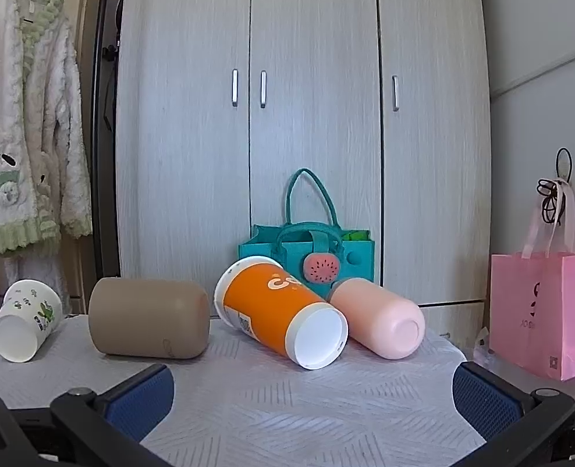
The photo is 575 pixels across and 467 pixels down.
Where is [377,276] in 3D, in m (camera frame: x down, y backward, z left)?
(0.116, -1.158, -0.245)

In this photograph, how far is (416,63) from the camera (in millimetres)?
1115

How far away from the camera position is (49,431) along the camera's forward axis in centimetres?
7.4

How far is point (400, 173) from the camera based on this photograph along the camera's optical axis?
1.139 meters

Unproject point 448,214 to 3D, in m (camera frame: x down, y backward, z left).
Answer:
(-0.057, -1.168, -0.452)

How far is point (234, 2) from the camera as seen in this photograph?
104.3 cm

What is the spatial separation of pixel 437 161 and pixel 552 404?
45.68 inches

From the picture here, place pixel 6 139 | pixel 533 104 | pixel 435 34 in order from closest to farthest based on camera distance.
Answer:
pixel 6 139 → pixel 533 104 → pixel 435 34

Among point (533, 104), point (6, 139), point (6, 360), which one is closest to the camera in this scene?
point (6, 360)

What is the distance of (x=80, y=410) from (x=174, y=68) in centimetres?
110.2

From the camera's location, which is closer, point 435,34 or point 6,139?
point 6,139

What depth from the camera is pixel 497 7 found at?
3.540 ft

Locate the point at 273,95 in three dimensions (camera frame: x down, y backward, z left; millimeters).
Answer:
(-356, -1084, 37)

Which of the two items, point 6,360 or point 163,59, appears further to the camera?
point 163,59

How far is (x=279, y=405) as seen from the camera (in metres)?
0.304

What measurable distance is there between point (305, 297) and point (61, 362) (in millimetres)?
244

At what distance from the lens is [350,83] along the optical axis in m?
1.101

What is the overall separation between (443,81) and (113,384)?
1.141 metres

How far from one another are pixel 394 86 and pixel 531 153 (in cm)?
40.8

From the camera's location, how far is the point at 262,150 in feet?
3.588

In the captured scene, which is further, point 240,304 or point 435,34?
point 435,34

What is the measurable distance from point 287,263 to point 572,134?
2.330 ft

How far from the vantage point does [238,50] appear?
1.061m
